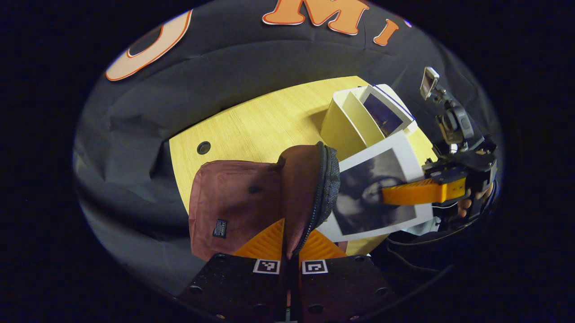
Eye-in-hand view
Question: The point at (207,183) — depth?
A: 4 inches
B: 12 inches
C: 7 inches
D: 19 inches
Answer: B: 12 inches

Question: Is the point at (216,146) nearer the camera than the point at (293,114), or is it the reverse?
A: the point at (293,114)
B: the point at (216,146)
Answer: B: the point at (216,146)

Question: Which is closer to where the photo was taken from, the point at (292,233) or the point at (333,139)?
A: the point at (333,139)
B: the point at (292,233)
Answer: B: the point at (292,233)

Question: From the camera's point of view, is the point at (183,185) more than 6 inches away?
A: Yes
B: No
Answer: A: Yes

